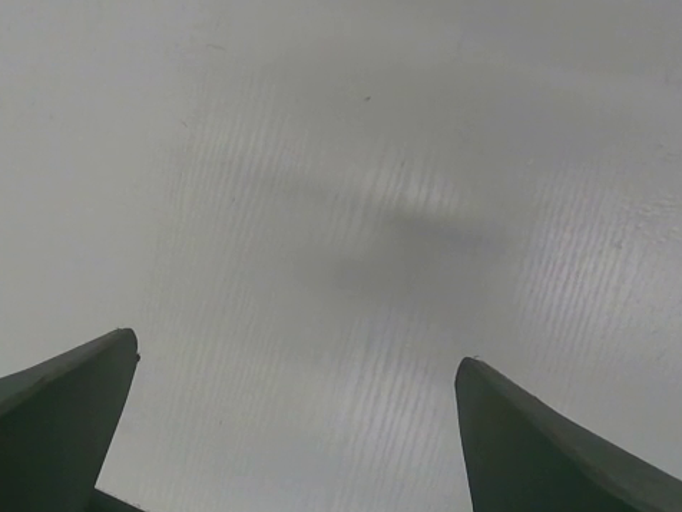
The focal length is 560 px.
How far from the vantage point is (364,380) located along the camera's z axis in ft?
0.995

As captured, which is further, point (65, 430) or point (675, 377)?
point (675, 377)

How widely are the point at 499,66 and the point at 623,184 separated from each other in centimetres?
8.3

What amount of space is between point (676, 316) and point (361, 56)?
0.203 m

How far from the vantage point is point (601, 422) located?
0.286 meters

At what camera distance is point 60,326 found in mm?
329

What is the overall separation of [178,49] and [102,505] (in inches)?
10.79

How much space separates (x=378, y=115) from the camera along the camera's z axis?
0.939ft

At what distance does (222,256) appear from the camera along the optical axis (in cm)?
30.7

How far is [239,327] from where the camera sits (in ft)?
1.018

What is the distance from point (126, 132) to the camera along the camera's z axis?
30.7 centimetres

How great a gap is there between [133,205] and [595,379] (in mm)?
268

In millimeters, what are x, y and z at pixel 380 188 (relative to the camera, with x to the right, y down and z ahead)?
(21, -34, 289)

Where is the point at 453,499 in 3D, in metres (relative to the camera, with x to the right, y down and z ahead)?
(0.063, 0.136, 0.304)

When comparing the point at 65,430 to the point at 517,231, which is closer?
the point at 65,430

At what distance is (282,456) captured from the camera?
1.040 ft

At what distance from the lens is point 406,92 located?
0.283 m

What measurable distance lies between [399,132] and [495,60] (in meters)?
0.058

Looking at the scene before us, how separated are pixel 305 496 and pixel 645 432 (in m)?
0.187

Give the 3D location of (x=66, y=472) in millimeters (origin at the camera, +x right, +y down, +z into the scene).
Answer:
(-54, 43, 103)
